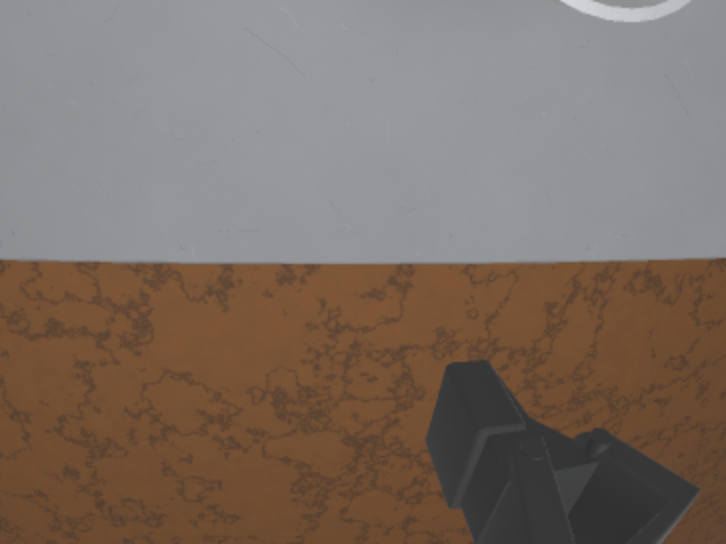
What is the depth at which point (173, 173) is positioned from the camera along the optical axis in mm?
199

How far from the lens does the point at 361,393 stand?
1413mm

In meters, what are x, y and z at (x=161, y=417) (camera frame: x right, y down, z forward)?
(-0.540, 0.408, 1.342)

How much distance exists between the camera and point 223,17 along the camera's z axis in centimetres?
17.4

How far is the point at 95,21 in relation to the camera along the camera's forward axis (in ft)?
0.536

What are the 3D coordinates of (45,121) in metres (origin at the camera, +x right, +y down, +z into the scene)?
(-0.125, -0.060, 0.177)

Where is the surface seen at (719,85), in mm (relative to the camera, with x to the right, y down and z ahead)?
(195, -91, 228)

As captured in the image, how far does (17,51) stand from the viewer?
161 mm

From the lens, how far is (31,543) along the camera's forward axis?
1.592 metres

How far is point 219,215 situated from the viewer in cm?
21.2

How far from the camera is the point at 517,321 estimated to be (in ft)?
4.571

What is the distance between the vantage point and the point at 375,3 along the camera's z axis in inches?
7.19
